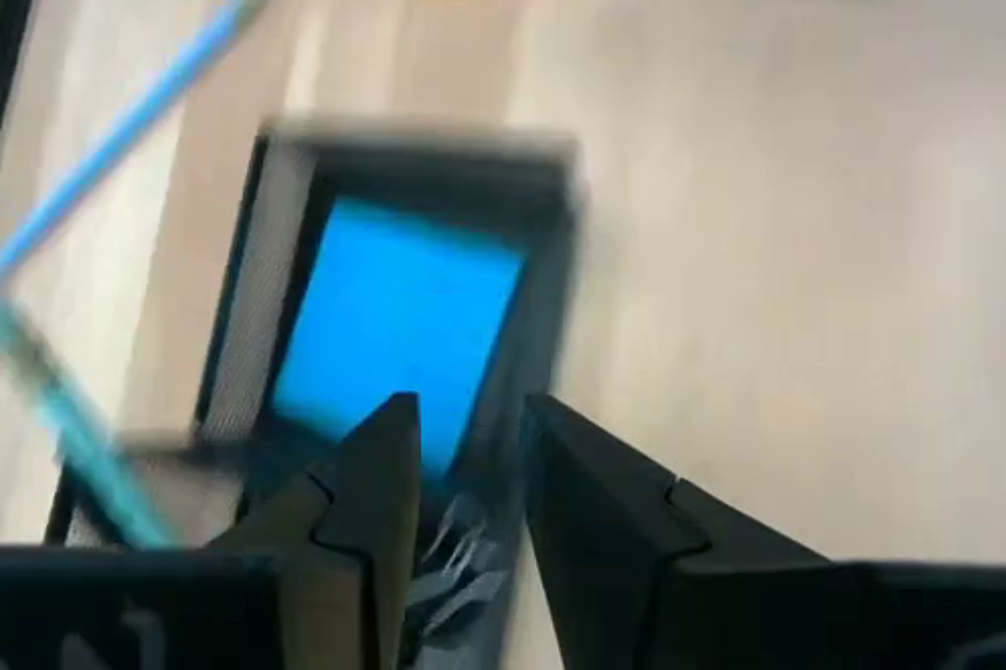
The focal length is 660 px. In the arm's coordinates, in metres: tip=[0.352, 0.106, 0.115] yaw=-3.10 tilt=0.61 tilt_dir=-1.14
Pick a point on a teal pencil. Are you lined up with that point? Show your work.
Teal pencil: pixel (102, 466)
Spot straight below the gripper: (536, 441)
Gap right in the picture ≈ -0.094 m
Gap up in the picture ≈ -0.006 m
Picture right, in the arm's axes = (cos(yaw), sin(yaw)) = (cos(-3.10), sin(-3.10)) = (-0.999, -0.042)
Picture up, in the arm's axes = (-sin(yaw), cos(yaw)) = (0.042, -0.999)
Move = gap right · picture right + gap up · picture up = -0.094 · (-0.999, -0.042) + (-0.006) · (0.042, -0.999) = (0.094, 0.010) m
Target = tip + move = (0.352, 0.106) + (0.094, 0.010) = (0.446, 0.116) m
Distance to move = √(0.094² + 0.010²) = 0.095 m
Lined up (within 0.02 m)? 0.095 ≥ 0.02, so no
